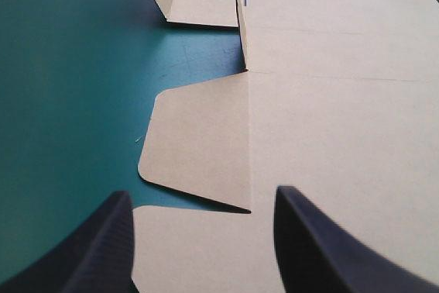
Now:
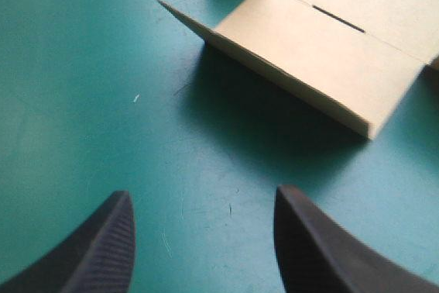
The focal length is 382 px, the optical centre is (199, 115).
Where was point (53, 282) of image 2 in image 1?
on the gripper
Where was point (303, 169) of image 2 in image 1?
hidden
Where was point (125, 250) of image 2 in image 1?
on the gripper
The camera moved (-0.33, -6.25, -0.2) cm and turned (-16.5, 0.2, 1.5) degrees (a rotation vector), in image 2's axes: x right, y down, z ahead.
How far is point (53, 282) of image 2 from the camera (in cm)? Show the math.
Match in image 1: it moves with the camera, so can't triangulate
Depth by eye ≈ 7.2 cm
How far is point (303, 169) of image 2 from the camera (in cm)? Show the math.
Match in image 1: hidden, so can't triangulate
Depth by eye ≈ 30.9 cm
